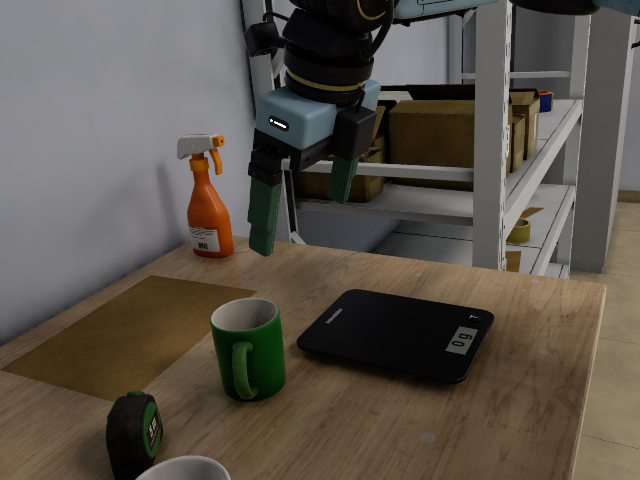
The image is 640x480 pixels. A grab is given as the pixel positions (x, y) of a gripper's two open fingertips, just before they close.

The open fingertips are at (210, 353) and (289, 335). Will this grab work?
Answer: Yes

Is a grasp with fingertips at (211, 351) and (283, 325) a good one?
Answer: Yes

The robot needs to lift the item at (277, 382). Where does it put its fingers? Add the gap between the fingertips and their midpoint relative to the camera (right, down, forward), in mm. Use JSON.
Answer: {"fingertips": [[214, 355], [287, 329]], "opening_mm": 90, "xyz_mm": [-77, 116, 653]}

